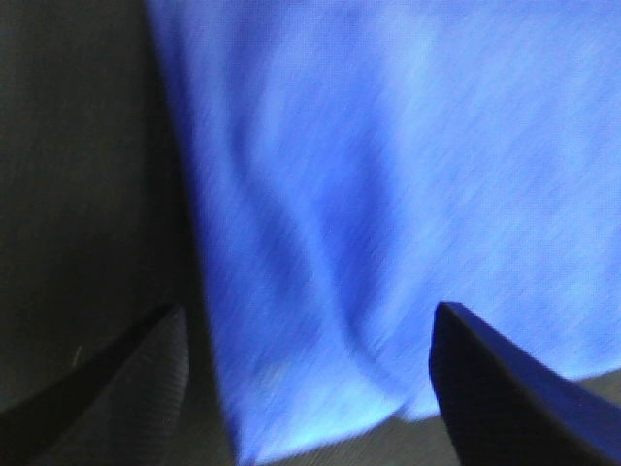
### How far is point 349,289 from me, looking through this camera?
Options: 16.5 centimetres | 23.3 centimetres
16.5 centimetres

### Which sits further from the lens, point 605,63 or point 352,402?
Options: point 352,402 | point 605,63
point 605,63

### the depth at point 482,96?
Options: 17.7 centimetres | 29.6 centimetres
17.7 centimetres

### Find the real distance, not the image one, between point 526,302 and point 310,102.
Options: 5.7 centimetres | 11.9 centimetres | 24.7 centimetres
11.9 centimetres

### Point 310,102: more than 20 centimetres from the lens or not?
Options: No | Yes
No

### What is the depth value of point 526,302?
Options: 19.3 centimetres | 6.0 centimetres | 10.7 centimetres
19.3 centimetres

